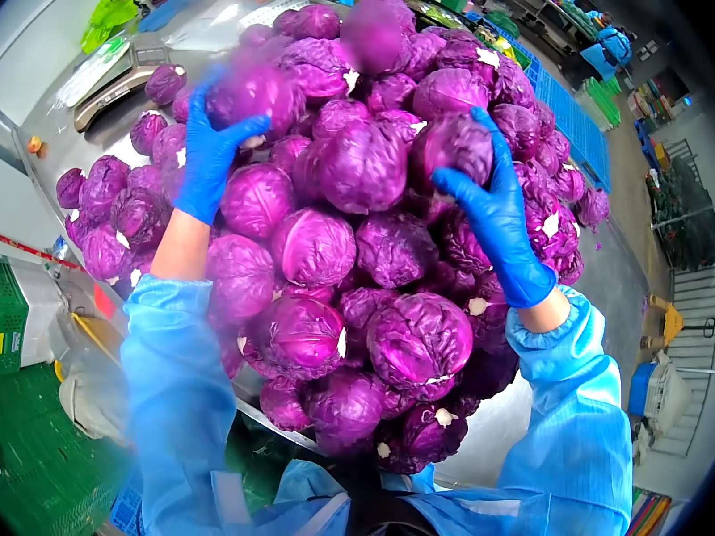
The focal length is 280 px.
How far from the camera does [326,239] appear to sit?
32.7 cm

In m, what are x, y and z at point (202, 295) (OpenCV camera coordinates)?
(-0.166, 0.030, 0.261)

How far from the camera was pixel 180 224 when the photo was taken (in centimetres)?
24.7

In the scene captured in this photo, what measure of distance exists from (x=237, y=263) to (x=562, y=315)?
37.8cm

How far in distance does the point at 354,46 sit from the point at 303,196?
27.1cm

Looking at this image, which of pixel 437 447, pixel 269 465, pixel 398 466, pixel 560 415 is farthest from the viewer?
pixel 269 465

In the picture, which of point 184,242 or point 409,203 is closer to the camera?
point 184,242

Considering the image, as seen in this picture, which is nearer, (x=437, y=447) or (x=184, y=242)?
(x=184, y=242)

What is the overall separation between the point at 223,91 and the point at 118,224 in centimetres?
26.9

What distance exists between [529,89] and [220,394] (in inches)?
27.47

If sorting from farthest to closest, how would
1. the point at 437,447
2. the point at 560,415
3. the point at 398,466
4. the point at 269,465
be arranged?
the point at 269,465 > the point at 398,466 > the point at 437,447 > the point at 560,415

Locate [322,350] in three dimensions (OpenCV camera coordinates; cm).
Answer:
(-4.0, 9.6, 31.0)

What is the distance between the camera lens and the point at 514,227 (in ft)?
0.741

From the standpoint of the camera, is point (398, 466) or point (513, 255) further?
point (398, 466)

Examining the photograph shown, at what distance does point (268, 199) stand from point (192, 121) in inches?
5.63

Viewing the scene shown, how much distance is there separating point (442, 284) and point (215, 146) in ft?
1.117

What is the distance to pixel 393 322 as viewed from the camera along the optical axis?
284 mm

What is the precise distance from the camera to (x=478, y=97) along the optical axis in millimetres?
314

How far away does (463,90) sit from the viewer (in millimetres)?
304

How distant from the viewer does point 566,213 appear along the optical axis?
0.471 metres

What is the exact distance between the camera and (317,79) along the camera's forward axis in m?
0.346

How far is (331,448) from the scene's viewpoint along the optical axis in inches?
15.64

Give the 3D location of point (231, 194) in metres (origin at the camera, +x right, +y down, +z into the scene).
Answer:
(-0.163, -0.096, 0.324)
